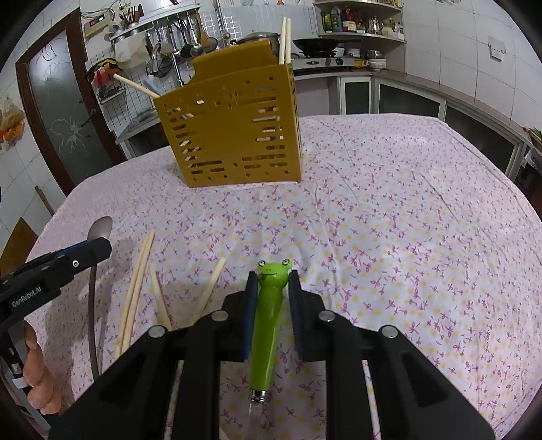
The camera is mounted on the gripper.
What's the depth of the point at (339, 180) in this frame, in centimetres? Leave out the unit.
21.8

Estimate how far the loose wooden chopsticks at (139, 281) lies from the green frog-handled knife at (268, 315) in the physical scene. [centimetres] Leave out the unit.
13.9

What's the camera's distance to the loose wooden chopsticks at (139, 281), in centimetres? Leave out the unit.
16.5

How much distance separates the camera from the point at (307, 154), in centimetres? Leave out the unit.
26.9

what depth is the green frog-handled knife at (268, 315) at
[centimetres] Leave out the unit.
10.4

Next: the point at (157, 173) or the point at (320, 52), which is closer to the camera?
point at (157, 173)

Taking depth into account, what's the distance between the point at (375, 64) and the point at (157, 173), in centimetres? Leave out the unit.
178.2

